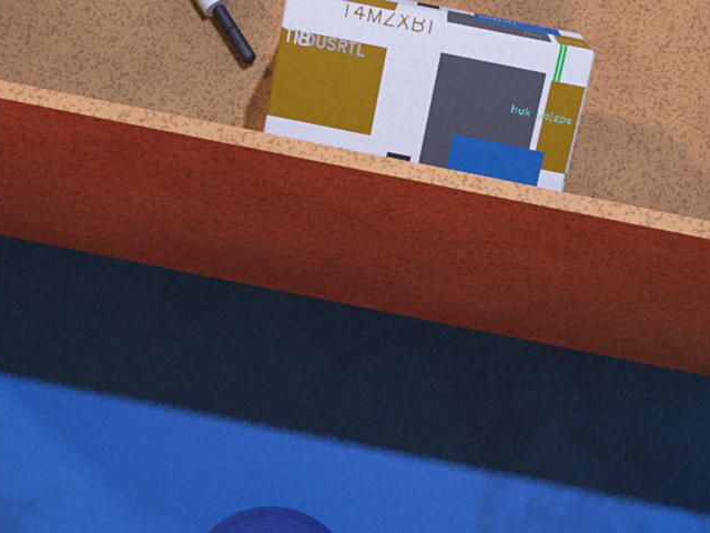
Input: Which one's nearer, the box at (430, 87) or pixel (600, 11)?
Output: The box at (430, 87)
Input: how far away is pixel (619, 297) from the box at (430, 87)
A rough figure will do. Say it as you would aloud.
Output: Four inches
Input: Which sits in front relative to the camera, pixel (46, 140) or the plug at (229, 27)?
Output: Pixel (46, 140)
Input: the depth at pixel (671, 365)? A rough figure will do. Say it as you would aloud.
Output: Twenty-three inches
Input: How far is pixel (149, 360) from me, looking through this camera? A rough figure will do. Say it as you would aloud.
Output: Twenty-three inches
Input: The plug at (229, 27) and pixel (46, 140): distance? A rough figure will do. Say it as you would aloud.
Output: Seven inches
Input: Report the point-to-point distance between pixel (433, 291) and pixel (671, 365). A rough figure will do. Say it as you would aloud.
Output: Five inches
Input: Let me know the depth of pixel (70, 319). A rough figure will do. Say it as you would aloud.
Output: Twenty-three inches
